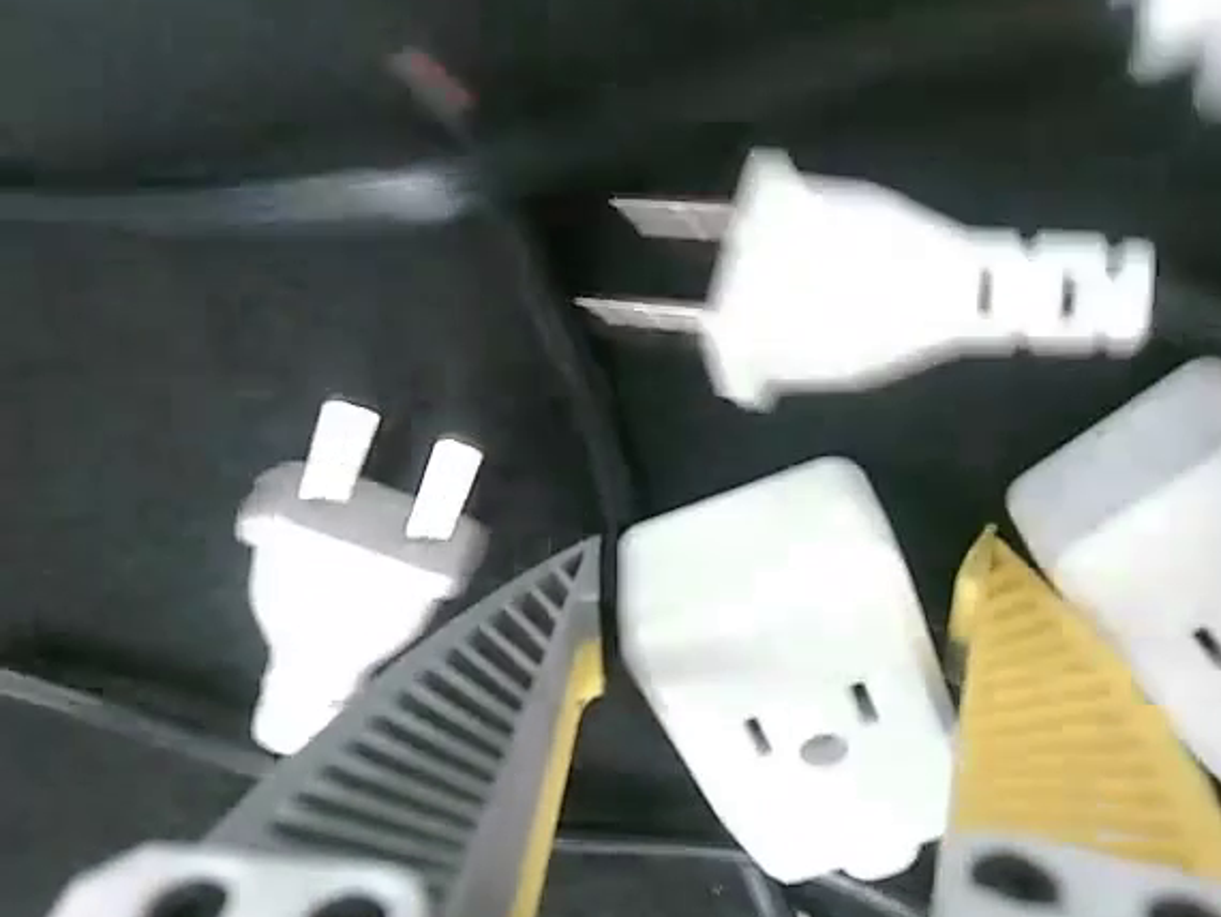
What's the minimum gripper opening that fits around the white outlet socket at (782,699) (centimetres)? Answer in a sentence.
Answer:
I'd estimate 3.1 cm.
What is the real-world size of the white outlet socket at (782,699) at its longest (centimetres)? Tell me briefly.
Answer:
around 5.0 cm
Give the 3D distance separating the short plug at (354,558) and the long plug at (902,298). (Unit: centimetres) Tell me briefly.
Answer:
6.6 cm or so.
